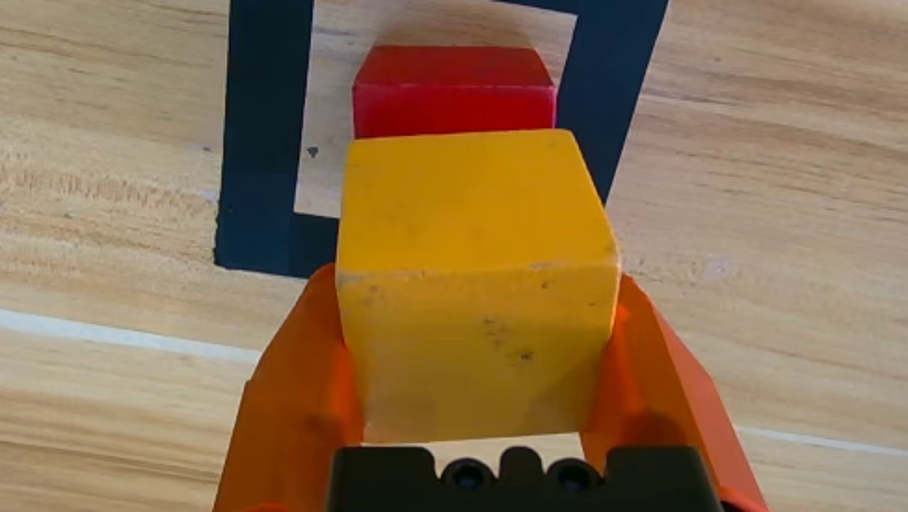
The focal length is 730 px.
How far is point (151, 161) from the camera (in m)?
0.192
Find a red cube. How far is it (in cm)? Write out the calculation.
Location: (410, 88)
Endpoints: (354, 91), (553, 91)
Apparent span = 553 − 354 = 199 px
Physical span ≈ 3.8 cm
Depth = focal length × physical span / apparent span = 730 × 3.8 / 199 = 13.9 cm
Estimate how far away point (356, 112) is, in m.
0.142
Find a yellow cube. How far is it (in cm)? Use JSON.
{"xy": [477, 242], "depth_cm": 11.3}
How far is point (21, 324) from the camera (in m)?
0.215
